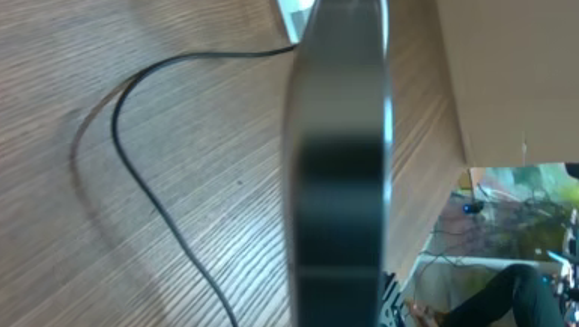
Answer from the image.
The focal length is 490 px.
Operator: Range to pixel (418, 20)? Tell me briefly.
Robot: Relative to the camera, pixel (418, 20) sits at a depth of 0.734 m.
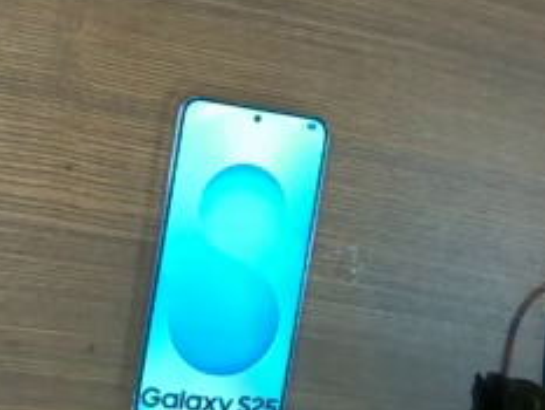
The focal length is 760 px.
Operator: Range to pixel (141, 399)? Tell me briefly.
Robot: Relative to the camera, pixel (141, 399) sits at a depth of 0.337 m.
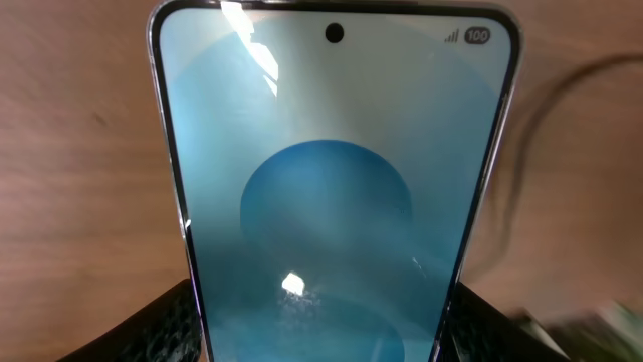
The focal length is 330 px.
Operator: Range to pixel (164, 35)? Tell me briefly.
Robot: Relative to the camera, pixel (164, 35) sits at a depth of 0.062 m.
